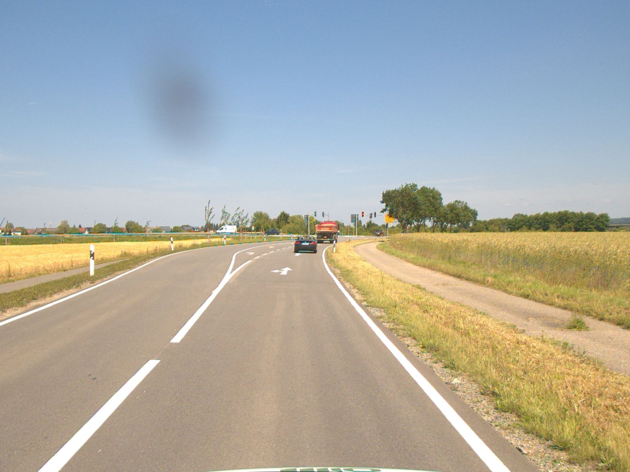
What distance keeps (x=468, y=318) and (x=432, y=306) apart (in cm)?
185

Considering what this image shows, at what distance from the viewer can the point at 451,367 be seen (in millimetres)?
7469

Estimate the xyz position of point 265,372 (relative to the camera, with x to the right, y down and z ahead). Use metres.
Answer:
(-0.54, 1.43, 6.98)

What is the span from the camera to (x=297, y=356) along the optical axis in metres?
7.86

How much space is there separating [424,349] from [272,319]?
3295 millimetres

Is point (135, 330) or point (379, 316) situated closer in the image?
point (135, 330)

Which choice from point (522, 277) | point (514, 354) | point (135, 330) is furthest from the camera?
point (522, 277)

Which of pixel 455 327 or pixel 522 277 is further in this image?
pixel 522 277

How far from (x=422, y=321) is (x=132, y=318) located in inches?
195

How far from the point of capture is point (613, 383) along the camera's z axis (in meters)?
6.85

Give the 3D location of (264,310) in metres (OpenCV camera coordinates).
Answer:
(-0.98, 1.38, 12.37)

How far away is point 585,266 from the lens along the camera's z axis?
19.3m

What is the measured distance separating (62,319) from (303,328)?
4.11 metres

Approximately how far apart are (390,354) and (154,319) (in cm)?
469

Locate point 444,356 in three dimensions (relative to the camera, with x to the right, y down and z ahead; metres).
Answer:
(1.64, 1.47, 8.16)

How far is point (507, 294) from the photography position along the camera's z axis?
59.7 feet

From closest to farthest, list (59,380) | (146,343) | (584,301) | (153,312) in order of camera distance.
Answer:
(59,380), (146,343), (153,312), (584,301)

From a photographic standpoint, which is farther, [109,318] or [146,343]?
[109,318]

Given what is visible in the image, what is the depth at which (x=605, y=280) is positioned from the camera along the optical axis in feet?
56.7

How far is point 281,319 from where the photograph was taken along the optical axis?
11.1 meters

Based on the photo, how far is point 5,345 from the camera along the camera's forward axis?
8332 mm

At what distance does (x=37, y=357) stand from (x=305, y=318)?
5071 mm

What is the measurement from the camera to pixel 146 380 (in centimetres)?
650
